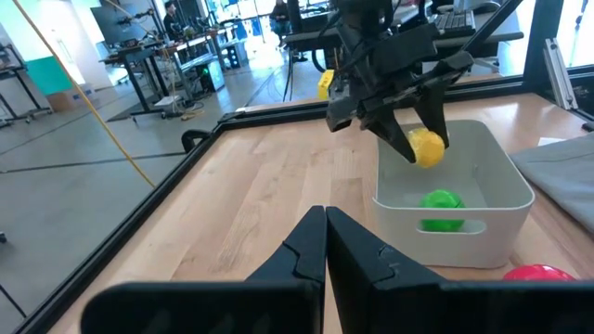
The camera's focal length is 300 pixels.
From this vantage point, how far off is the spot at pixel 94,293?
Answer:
about 0.37 m
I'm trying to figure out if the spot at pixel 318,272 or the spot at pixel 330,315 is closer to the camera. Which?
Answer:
the spot at pixel 318,272
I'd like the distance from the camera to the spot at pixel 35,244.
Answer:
about 2.05 m
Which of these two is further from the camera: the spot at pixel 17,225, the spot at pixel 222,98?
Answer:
the spot at pixel 222,98
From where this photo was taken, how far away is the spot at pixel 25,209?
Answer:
about 2.54 m
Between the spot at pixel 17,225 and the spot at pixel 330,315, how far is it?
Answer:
about 3.03 m
